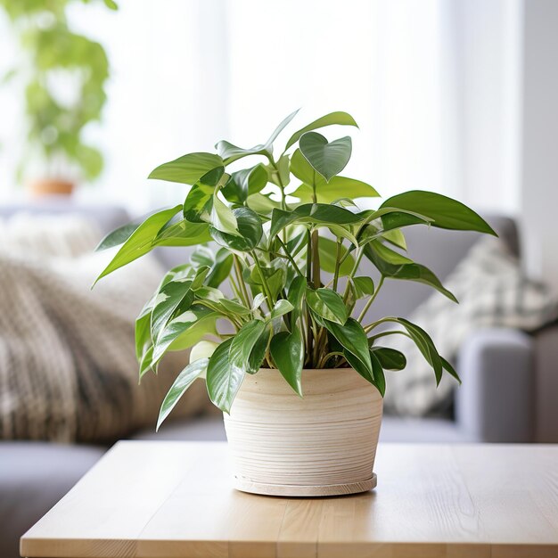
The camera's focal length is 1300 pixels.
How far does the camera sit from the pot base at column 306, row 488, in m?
1.366 m
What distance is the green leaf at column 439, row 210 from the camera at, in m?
1.371 m
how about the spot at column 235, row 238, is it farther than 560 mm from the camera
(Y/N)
Y
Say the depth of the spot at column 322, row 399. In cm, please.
135.8 cm
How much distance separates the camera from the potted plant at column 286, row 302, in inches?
51.6 in
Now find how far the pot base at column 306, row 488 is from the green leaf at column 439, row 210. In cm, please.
32.4 cm
